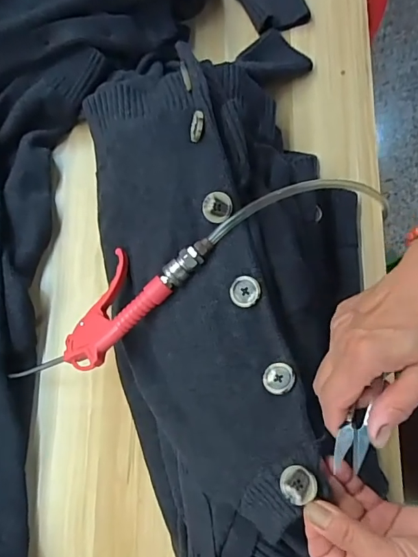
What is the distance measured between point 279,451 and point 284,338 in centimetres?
9.5

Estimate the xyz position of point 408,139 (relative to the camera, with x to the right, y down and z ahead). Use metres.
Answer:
(0.618, -0.424, 1.426)

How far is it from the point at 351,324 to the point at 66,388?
1.111 feet

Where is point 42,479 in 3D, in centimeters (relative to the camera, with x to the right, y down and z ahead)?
(-18.6, 22.4, 45.1)

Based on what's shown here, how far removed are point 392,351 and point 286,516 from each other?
15.4 cm

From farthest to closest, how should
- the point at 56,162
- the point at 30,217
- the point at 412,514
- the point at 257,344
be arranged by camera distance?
the point at 56,162 → the point at 30,217 → the point at 257,344 → the point at 412,514

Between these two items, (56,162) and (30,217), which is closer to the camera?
(30,217)

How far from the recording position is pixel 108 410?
0.467 meters

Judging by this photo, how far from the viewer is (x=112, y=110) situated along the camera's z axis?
1.555 ft

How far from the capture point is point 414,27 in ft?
5.104

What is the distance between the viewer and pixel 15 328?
1.525 ft

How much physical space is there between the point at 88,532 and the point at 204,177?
378 millimetres

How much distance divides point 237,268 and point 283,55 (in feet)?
1.197

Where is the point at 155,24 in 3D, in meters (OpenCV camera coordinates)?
(-0.067, -0.306, 0.566)

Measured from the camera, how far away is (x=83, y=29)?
53.3 centimetres

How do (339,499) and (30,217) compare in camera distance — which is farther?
(30,217)

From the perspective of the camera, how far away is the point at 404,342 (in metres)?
0.260

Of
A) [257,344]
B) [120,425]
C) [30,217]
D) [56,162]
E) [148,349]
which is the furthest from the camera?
[56,162]

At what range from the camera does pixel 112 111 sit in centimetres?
47.3

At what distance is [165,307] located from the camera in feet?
1.324

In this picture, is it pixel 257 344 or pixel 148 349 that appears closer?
pixel 257 344

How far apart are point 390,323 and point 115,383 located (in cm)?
31.5

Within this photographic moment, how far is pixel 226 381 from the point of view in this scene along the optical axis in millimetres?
364
